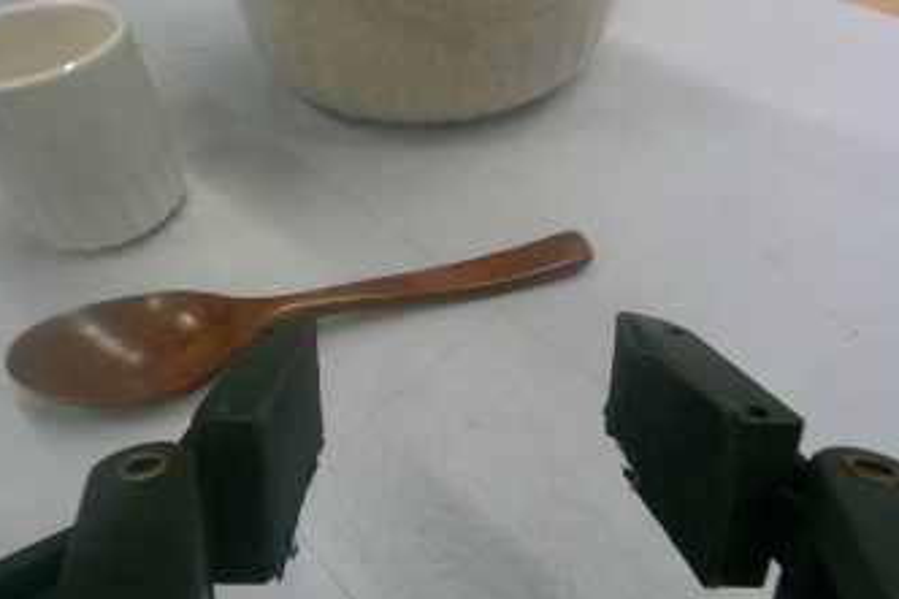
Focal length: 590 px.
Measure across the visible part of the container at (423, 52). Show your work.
Physical span ≈ 13.6 cm
Edges: (266, 62), (583, 62)
Span in the image = 583 − 266 = 317 px
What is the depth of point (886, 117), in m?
0.252
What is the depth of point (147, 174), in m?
0.210
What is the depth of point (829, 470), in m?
0.064
